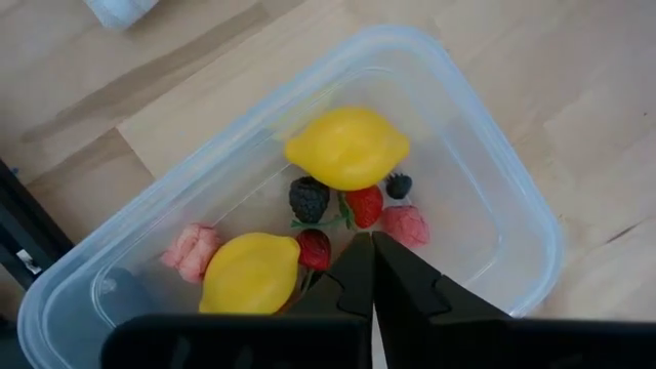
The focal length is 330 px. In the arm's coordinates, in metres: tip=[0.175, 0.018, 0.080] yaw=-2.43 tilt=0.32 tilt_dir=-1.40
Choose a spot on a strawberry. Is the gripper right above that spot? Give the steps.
Strawberry: at (313, 240)
Where the gripper would land: (326, 212)
Error right in the picture: about -0.008 m
Error up in the picture: about -0.015 m
Picture right, in the arm's axes = (cos(yaw), sin(yaw)) = (cos(-2.43), sin(-2.43)) = (-0.757, -0.653)
Picture up, in the arm's axes = (-sin(yaw), cos(yaw)) = (0.653, -0.757)
Move = error right * picture right + error up * picture up = -0.008 * (-0.757, -0.653) + (-0.015) * (0.653, -0.757) = (-0.004, 0.017) m
New position = tip + move = (0.175, 0.018) + (-0.004, 0.017) = (0.171, 0.035) m
Distance to move = sqrt((-0.004)^2 + 0.017^2) = 0.017 m
Lined up (within 0.02 m)? 0.017 < 0.02, so yes
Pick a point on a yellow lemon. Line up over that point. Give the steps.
Yellow lemon: at (350, 148)
Where the gripper would land: (326, 212)
Error right in the picture: about 0.009 m
Error up in the picture: about 0.035 m
Picture right, in the arm's axes = (cos(yaw), sin(yaw)) = (cos(-2.43), sin(-2.43)) = (-0.757, -0.653)
Picture up, in the arm's axes = (-sin(yaw), cos(yaw)) = (0.653, -0.757)
Move = error right * picture right + error up * picture up = 0.009 * (-0.757, -0.653) + 0.035 * (0.653, -0.757) = (0.016, -0.032) m
New position = tip + move = (0.175, 0.018) + (0.016, -0.032) = (0.191, -0.014) m
Distance to move = sqrt(0.016^2 + (-0.032)^2) = 0.036 m
Lined up before the move (within 0.02 m)? 0.036 >= 0.02, so no
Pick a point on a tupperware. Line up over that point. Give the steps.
Tupperware: at (391, 72)
Where the gripper would land: (326, 212)
Error right in the picture: about 0.041 m
Error up in the picture: about 0.082 m
Picture right, in the arm's axes = (cos(yaw), sin(yaw)) = (cos(-2.43), sin(-2.43)) = (-0.757, -0.653)
Picture up, in the arm's axes = (-sin(yaw), cos(yaw)) = (0.653, -0.757)
Move = error right * picture right + error up * picture up = 0.041 * (-0.757, -0.653) + 0.082 * (0.653, -0.757) = (0.023, -0.089) m
New position = tip + move = (0.175, 0.018) + (0.023, -0.089) = (0.198, -0.071) m
Distance to move = sqrt(0.023^2 + (-0.089)^2) = 0.092 m
Lined up before the move (within 0.02 m)? 0.092 >= 0.02, so no
